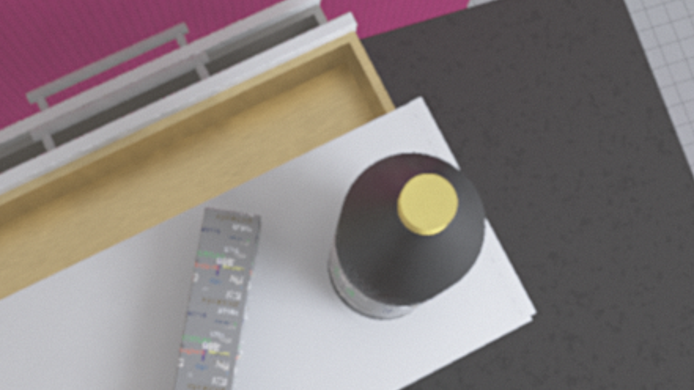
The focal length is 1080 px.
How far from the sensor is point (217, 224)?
837mm

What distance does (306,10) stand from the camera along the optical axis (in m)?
1.040

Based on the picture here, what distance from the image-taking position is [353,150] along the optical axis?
89.3 centimetres

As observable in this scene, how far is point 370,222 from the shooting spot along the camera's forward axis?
617 mm

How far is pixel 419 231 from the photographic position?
1.903 feet

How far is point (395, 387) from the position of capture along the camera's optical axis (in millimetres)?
862

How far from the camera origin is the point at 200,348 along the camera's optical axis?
82.1 cm

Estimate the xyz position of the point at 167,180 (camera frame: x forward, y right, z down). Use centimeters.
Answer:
(97.4, -16.2, -1.4)

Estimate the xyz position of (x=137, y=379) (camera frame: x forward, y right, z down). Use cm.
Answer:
(85.3, -16.4, 14.4)

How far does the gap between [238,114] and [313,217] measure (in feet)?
0.519

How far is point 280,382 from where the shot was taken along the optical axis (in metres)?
0.858

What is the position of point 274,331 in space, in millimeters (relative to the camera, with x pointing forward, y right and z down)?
(865, -58, 108)

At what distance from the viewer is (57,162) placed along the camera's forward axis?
894 millimetres
